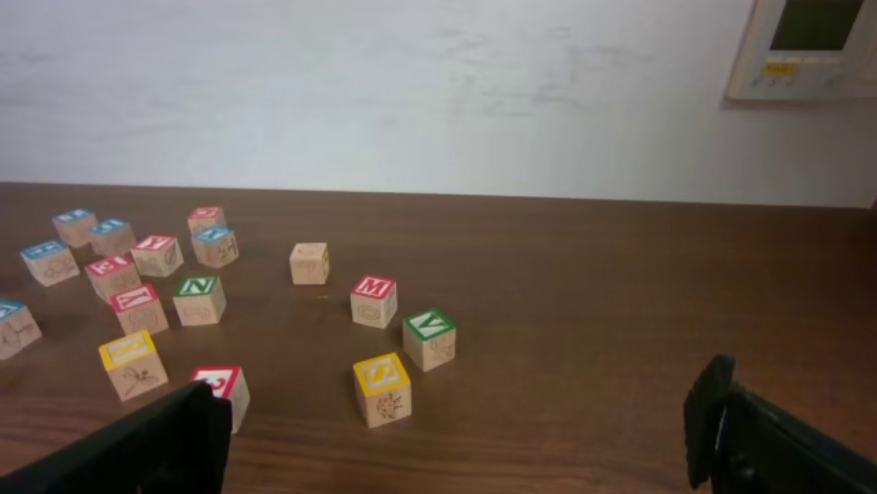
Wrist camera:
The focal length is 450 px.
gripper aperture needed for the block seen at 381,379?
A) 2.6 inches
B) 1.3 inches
B
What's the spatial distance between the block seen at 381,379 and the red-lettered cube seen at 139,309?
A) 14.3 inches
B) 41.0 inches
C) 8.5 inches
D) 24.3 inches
C
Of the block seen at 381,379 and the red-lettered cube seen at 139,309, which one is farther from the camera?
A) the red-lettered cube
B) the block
A
